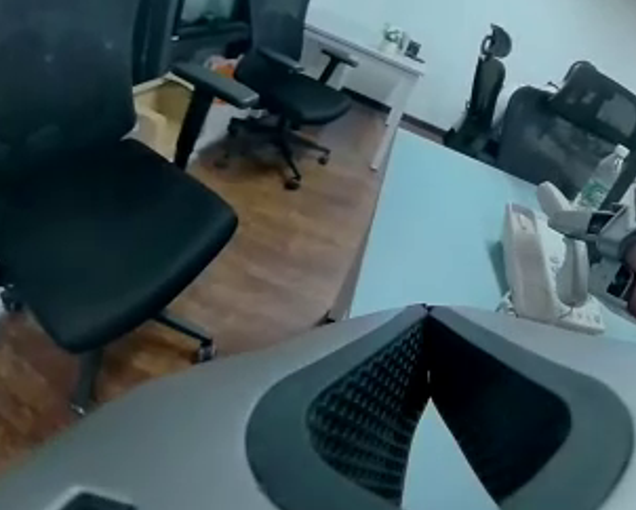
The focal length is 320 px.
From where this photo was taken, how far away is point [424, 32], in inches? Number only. 86
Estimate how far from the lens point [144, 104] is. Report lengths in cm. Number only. 146
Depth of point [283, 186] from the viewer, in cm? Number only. 168
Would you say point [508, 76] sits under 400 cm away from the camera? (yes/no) Yes.
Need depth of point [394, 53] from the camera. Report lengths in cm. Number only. 169
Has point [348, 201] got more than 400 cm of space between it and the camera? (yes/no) No.
